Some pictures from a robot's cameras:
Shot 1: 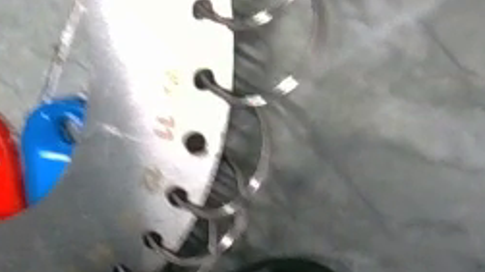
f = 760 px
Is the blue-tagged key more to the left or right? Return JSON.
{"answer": "left"}
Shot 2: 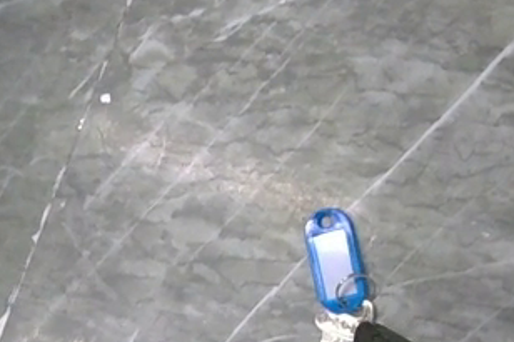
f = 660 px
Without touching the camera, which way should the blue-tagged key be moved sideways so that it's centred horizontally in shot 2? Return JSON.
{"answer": "left"}
